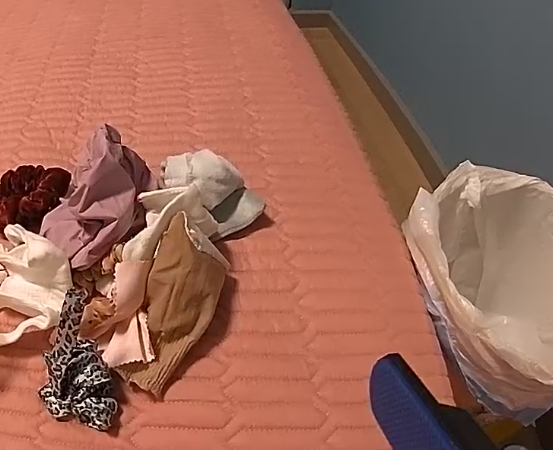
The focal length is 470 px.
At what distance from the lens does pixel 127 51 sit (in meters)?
0.618

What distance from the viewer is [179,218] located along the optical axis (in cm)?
32.1

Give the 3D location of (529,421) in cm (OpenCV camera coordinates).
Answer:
(25.9, 18.6, 38.4)

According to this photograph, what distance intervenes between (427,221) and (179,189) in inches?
8.68

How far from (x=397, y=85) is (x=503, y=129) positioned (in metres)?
0.534

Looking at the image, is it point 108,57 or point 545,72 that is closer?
point 108,57

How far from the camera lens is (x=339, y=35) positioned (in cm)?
175.8

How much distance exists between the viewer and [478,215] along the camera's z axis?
0.505m

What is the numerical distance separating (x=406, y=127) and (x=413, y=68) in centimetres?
17.7

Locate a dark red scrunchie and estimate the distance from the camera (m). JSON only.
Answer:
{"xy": [27, 194], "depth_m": 0.395}

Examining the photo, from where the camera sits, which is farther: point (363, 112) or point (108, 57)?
point (363, 112)

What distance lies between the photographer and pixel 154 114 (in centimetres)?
51.3

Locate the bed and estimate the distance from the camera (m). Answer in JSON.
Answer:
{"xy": [93, 48], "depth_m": 0.621}

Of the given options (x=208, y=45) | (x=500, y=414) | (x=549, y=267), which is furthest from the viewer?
(x=208, y=45)

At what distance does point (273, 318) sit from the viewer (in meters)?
0.355

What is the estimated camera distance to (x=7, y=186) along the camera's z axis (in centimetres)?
38.6

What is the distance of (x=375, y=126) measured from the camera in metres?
1.406

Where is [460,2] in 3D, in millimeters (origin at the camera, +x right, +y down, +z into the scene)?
(474, -528, 992)

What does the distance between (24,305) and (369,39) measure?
152.2cm
